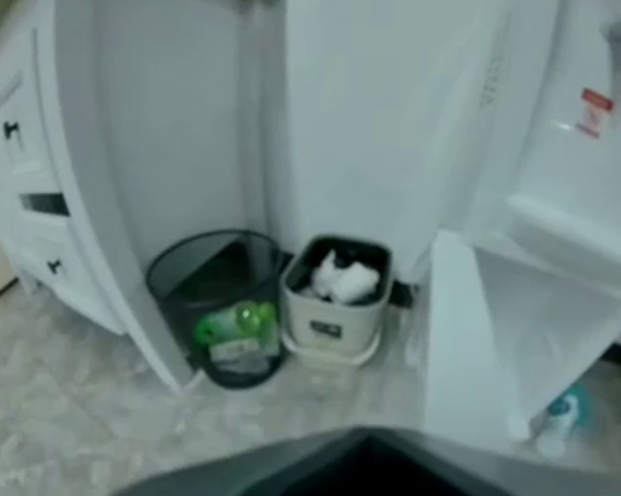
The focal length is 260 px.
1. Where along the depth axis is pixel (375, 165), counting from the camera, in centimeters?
About 55.6 centimeters.
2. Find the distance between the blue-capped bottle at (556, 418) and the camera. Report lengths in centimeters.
About 31.2 centimeters.
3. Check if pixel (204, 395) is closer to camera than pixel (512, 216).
Nope.
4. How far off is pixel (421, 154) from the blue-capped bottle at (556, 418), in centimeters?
About 65.6 centimeters.
